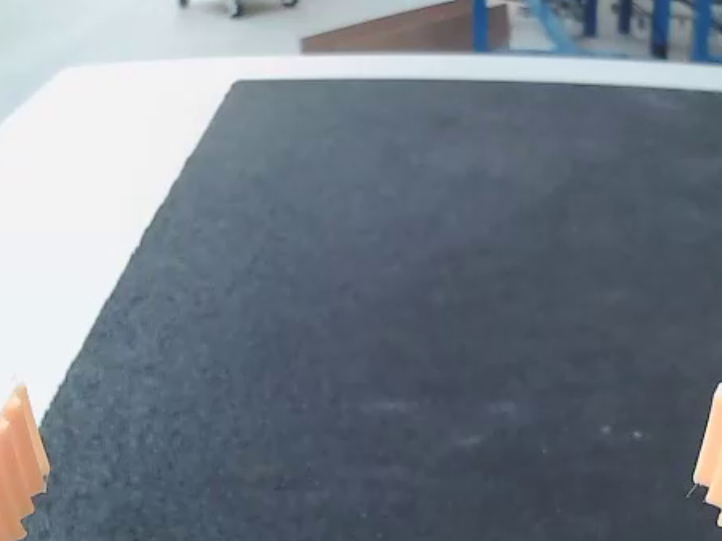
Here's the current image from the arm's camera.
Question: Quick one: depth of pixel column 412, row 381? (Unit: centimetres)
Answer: The depth is 46.1 cm.

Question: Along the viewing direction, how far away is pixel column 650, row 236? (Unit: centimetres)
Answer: About 60.4 cm from the camera.

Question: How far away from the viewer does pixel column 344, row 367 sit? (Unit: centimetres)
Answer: That's 47.3 cm.

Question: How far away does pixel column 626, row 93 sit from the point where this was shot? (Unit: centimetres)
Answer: The depth is 90.5 cm.

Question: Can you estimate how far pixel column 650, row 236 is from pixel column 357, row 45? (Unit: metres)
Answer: Best guess: 2.397 m.

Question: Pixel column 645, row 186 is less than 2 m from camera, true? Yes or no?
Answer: Yes.

